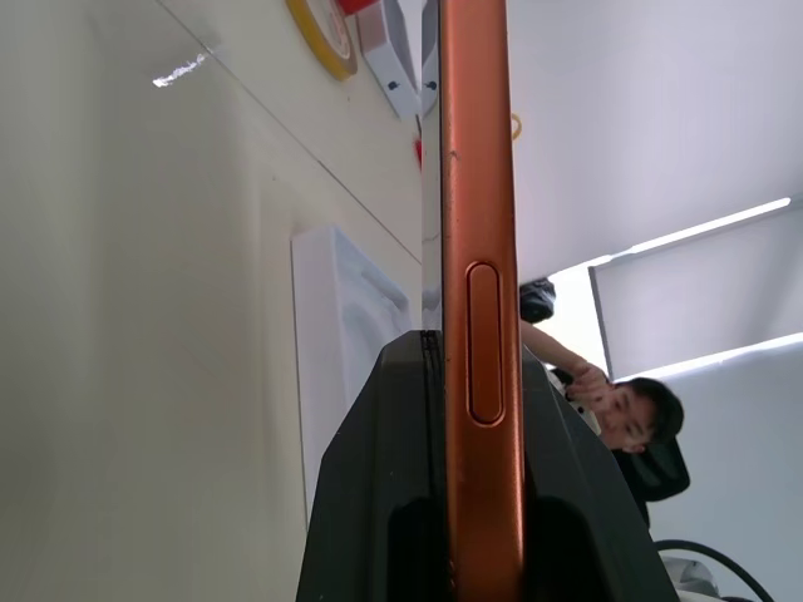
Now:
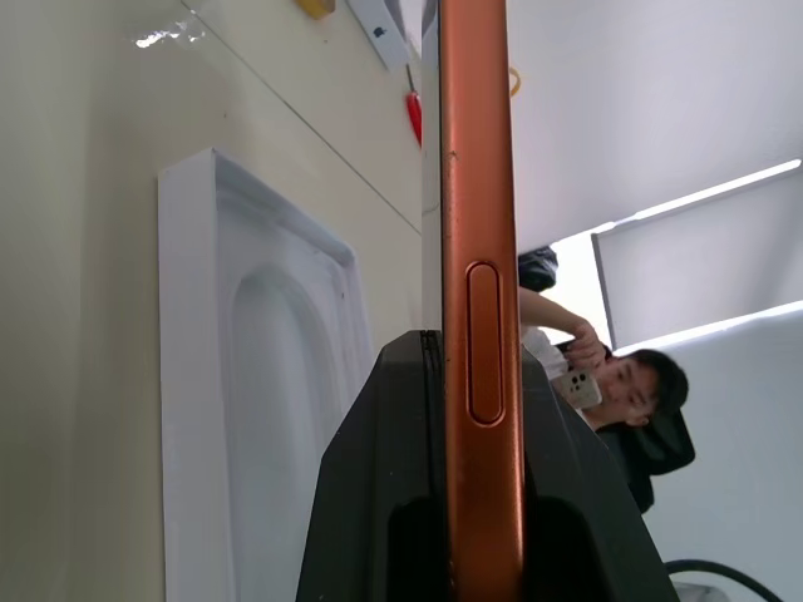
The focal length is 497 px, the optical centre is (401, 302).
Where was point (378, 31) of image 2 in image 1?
[392, 85]
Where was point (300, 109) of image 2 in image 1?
[330, 167]
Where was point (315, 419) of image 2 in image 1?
hidden
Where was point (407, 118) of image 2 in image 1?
[417, 163]
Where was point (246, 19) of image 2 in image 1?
[287, 90]
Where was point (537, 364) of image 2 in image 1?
on the gripper
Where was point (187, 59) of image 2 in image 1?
[244, 134]
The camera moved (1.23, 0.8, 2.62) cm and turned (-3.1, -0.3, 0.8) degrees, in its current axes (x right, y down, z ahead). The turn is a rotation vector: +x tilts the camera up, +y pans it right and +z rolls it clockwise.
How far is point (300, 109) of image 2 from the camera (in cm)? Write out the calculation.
In image 1: (330, 167)
Lens distortion: small
Corrected for the turn = (330, 167) rotated by (3.1, 0.3, -0.8) degrees = (329, 139)
Shift in y = 139 - 109 = 30 px
Pixels from centre = 139 - 302 = -163 px
Depth = (focal length · move down - pixels from centre · move ahead) / shift = (497 · 0.8 - (-163) · 2.62) / 30 = (397.6 - (-427.06)) / 30 = 824.66 / 30 = 27.5 cm
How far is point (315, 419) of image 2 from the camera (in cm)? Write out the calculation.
In image 1: hidden, so can't triangulate
Estimated depth ≈ 18.9 cm
